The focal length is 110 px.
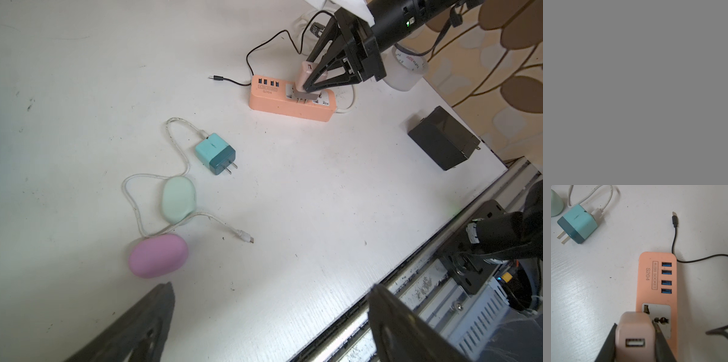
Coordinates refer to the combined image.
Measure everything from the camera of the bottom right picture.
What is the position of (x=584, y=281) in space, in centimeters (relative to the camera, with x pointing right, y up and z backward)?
(-8.8, -1.1, -17.8)

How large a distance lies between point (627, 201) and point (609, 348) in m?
0.21

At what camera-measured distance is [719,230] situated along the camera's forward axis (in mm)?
187

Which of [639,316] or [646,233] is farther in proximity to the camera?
[646,233]

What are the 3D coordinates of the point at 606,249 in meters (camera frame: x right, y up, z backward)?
(-0.055, 0.038, -0.186)

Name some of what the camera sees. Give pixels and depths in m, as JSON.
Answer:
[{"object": "power strip", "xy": [655, 265], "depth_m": 0.149}, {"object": "pink charger", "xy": [634, 336], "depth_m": 0.073}]

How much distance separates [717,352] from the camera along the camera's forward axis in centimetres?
15.9

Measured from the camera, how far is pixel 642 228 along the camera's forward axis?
190 mm

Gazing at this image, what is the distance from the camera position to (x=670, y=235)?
186 mm

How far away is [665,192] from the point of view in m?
0.20

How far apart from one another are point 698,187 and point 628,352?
0.836 feet

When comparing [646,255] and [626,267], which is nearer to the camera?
[646,255]

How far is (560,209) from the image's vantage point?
7.70 inches

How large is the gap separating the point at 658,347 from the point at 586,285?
0.465 ft

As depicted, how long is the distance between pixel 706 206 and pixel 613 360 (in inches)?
9.37

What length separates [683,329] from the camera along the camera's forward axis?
16.4 centimetres

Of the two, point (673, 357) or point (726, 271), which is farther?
point (726, 271)

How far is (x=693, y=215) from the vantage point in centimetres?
19.2
